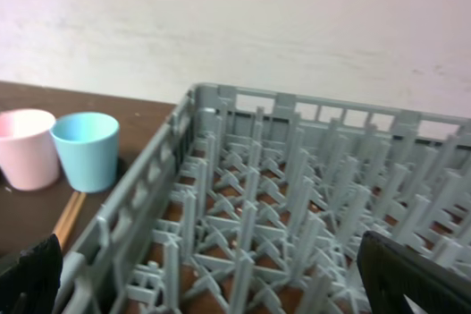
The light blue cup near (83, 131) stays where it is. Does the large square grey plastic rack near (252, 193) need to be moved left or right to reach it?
left

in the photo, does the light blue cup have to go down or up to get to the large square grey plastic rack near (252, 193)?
down

